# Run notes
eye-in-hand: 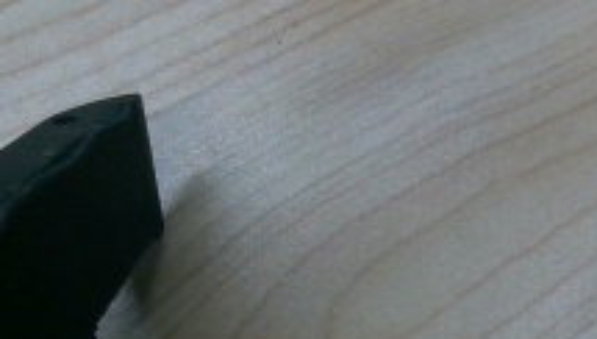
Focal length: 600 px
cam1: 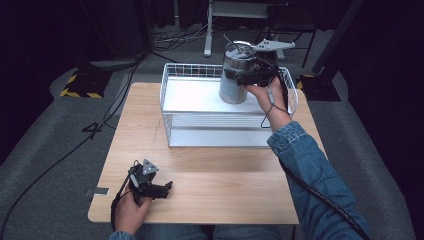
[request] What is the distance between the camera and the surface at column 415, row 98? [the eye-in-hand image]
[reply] Around 4.2 inches
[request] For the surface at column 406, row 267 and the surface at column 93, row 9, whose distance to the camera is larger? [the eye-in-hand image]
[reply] The surface at column 93, row 9
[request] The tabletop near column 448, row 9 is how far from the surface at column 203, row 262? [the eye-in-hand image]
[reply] Around 2.5 inches
